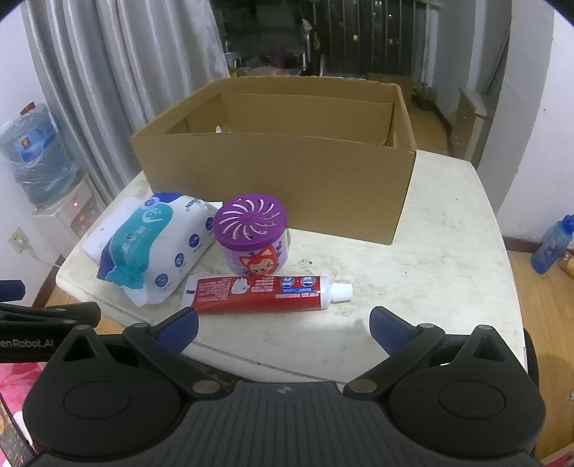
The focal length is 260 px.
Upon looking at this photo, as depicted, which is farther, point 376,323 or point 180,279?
point 180,279

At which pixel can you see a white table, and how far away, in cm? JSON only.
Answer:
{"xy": [431, 273], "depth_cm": 24.2}

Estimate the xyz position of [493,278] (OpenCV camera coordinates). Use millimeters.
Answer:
(231, 38, 226)

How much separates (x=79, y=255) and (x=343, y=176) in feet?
1.18

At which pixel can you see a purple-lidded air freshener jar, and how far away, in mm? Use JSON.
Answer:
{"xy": [253, 233], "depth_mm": 212}

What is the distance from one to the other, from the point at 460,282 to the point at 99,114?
89.7 cm

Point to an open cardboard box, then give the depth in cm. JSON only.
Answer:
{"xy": [280, 179], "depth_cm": 25.0}

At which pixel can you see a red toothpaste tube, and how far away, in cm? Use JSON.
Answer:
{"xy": [258, 292], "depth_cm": 21.8}

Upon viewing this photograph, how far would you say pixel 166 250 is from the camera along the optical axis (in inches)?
8.80

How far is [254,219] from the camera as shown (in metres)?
0.22

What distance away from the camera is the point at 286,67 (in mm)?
1214

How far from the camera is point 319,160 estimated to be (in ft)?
0.72

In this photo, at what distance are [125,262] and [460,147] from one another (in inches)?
63.70

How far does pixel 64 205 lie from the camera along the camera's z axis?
2.584 ft

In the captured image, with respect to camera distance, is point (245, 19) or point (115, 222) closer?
point (115, 222)

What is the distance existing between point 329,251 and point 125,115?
78.5cm

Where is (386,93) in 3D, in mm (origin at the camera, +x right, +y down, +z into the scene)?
(153, -223, 332)

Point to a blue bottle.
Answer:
(552,244)

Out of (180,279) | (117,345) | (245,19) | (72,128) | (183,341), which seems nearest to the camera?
(117,345)

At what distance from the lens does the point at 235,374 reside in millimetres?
199

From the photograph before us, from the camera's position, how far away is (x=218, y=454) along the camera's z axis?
3.5 cm

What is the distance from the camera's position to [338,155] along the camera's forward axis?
21.2cm
